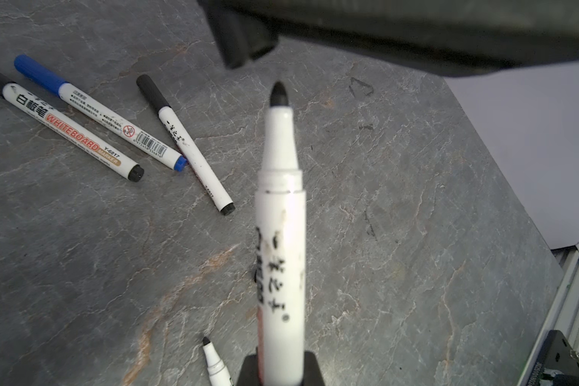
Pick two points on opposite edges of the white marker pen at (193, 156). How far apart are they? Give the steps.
Actual span ≈ 13.9 cm
Edges: (140, 75), (230, 212)
Apparent span = √((230 − 140)² + (212 − 75)²) = 164 px
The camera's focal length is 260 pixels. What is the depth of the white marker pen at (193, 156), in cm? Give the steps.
Depth = focal length × actual span ÷ apparent span = 260 × 13.9 ÷ 164 = 22.0 cm
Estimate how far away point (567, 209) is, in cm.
47.2
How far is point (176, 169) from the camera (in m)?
0.222
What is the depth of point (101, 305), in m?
0.178
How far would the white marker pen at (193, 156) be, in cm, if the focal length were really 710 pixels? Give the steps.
Depth = focal length × actual span ÷ apparent span = 710 × 13.9 ÷ 164 = 60.2 cm
